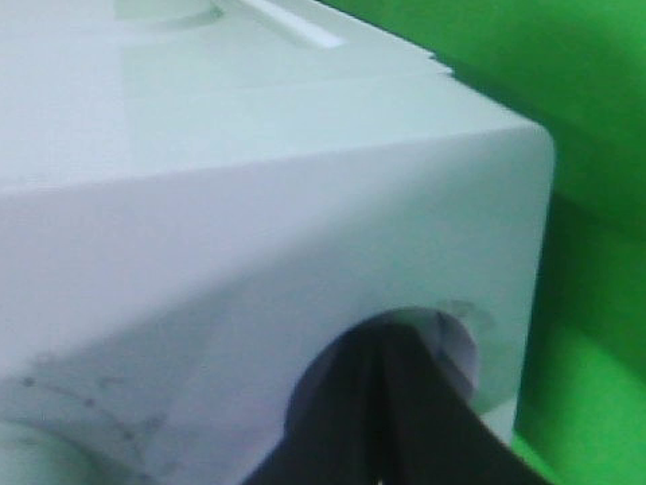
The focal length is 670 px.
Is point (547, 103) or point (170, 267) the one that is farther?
point (547, 103)

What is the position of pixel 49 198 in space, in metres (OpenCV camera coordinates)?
(-0.030, -0.005, 0.077)

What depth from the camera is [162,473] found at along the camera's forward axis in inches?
3.85

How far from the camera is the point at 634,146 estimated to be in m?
0.106

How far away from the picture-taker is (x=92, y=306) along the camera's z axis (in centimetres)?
8.4

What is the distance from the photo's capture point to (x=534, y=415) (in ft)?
0.465

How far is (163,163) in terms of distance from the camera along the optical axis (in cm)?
8.3

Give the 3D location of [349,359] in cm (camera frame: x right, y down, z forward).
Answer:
(0.4, 1.7, 10.2)

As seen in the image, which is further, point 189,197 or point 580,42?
point 580,42

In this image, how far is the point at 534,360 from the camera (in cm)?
13.9

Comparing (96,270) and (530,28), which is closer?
(96,270)

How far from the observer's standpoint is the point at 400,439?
0.087 meters

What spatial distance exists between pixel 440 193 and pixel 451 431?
0.109 feet

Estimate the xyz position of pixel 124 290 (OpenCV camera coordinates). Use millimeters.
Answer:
(-24, 6, 85)

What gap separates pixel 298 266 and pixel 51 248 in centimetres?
3.1

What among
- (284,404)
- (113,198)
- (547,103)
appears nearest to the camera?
(113,198)

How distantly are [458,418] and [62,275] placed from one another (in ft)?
0.171

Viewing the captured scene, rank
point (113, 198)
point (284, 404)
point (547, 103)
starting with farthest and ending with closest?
1. point (547, 103)
2. point (284, 404)
3. point (113, 198)

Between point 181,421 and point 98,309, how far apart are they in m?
0.021

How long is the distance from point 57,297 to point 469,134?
59 millimetres

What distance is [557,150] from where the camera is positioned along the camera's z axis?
0.400 feet

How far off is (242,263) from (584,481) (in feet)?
0.279

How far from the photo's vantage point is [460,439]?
3.28 inches
